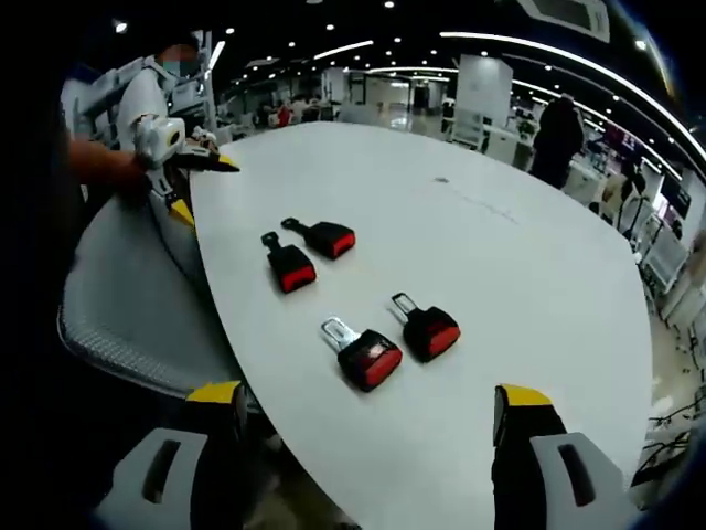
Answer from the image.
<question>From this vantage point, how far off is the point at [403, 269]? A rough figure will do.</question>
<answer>~340 millimeters</answer>
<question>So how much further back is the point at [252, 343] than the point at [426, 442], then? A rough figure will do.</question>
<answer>~74 millimeters</answer>
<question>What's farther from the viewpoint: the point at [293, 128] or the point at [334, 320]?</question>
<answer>the point at [293, 128]</answer>
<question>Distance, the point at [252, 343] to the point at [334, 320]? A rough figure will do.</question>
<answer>~104 millimeters</answer>
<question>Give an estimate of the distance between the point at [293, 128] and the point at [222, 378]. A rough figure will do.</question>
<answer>~1751 millimeters</answer>
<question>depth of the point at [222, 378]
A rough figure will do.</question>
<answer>~213 millimeters</answer>
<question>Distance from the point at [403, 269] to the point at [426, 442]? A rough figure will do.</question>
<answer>~234 millimeters</answer>
